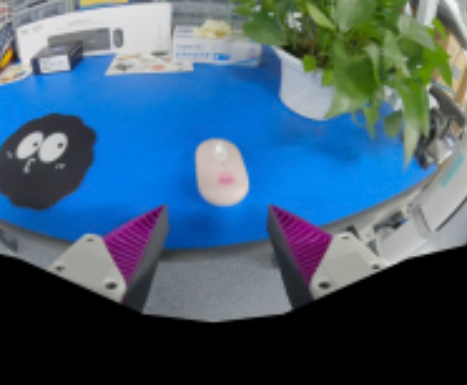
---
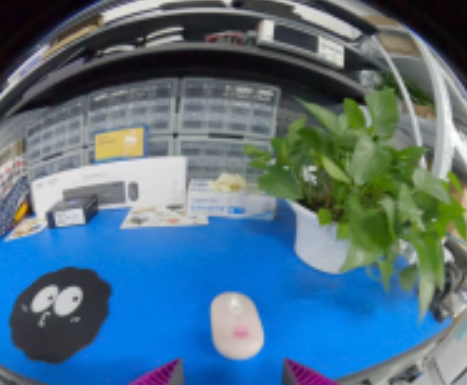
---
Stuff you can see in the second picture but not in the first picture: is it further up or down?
up

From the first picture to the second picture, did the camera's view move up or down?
up

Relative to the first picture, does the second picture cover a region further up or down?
up

